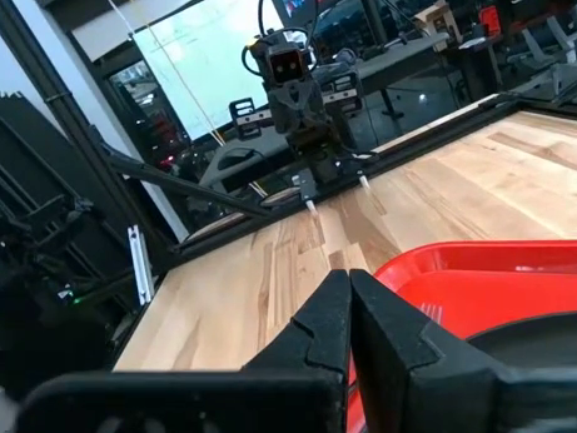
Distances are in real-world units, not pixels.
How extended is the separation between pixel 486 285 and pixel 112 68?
3.742 meters

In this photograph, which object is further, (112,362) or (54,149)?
(54,149)

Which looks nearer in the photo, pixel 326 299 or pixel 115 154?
pixel 326 299

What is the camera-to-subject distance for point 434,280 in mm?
393

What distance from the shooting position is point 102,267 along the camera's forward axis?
9.195 feet

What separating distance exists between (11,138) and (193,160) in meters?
1.363

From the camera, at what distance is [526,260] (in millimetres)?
348

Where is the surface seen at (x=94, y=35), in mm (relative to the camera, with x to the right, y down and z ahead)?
(-1594, -1491, 3419)

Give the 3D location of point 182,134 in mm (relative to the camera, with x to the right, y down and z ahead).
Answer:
(-908, -705, 3548)

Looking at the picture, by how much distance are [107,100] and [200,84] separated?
0.847 metres

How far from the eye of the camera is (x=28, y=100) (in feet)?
9.089

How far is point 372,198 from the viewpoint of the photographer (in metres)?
0.662

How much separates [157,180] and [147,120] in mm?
3026

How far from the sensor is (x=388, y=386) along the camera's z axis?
0.069 meters

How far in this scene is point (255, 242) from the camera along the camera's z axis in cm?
72.8

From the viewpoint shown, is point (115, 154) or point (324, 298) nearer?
point (324, 298)

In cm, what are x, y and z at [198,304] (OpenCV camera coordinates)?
(-13.2, 13.0, 60.7)

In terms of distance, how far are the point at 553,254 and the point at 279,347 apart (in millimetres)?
351

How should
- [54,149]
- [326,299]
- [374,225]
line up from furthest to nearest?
1. [54,149]
2. [374,225]
3. [326,299]

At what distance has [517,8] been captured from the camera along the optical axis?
204.6 centimetres

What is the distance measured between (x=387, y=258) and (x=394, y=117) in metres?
3.144

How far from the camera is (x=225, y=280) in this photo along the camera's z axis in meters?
0.637

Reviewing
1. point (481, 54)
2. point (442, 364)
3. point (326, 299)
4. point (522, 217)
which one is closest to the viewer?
point (442, 364)
